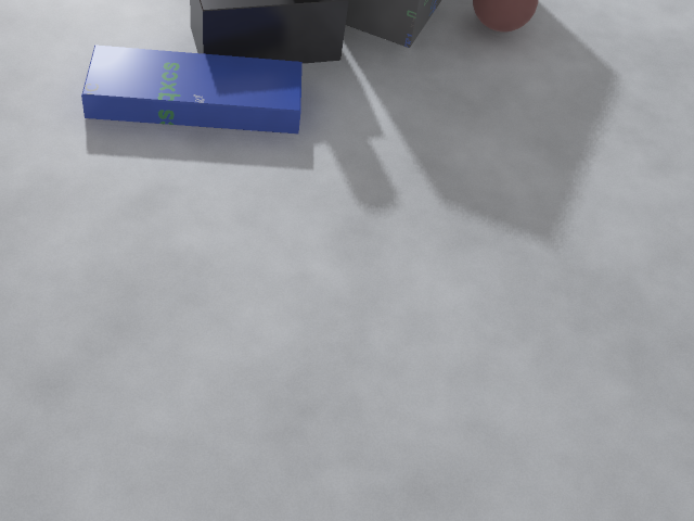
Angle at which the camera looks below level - 49°
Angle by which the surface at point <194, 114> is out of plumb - 0°
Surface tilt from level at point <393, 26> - 90°
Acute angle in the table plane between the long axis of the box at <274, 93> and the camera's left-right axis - 1°
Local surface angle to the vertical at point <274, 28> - 0°
